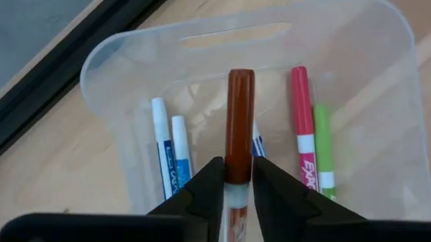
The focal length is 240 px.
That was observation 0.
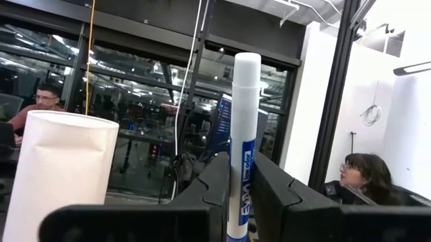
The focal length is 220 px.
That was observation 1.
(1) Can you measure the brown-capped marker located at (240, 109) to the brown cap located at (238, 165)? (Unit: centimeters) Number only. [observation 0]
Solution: 2.2
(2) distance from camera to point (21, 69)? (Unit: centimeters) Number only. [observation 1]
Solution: 302.8
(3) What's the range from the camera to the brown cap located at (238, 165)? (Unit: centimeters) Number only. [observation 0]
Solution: 9.8
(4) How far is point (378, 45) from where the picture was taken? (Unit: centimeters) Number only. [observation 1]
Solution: 300.1
